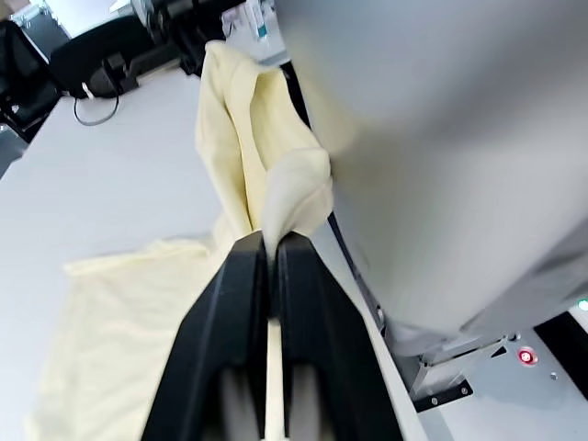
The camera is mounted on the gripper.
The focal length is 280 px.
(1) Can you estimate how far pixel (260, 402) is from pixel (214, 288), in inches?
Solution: 1.1 inches
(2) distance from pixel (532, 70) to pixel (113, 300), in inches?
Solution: 16.3 inches
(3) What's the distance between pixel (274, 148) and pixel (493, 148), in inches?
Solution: 3.7 inches
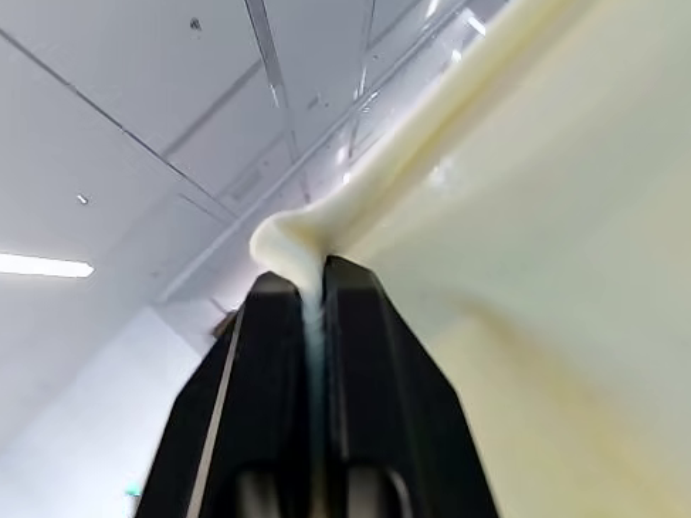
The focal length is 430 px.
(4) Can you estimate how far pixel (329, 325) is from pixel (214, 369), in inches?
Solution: 0.7 inches
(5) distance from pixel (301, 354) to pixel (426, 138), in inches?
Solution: 2.4 inches
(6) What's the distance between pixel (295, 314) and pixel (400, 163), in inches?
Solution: 1.8 inches
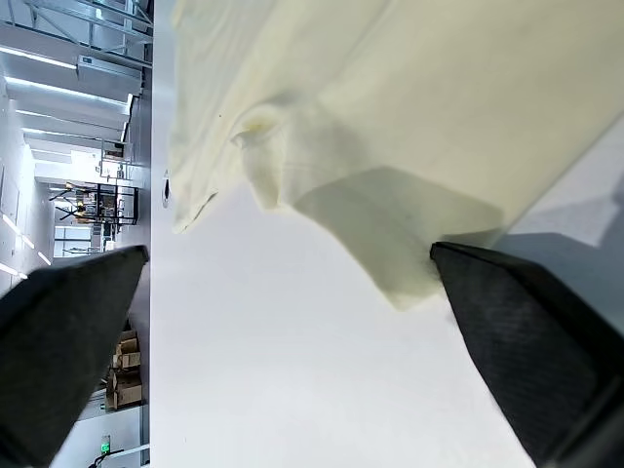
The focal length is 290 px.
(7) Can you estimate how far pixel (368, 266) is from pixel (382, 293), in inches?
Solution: 0.5 inches
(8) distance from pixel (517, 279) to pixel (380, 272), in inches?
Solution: 2.3 inches
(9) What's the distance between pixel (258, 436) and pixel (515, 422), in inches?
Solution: 7.2 inches
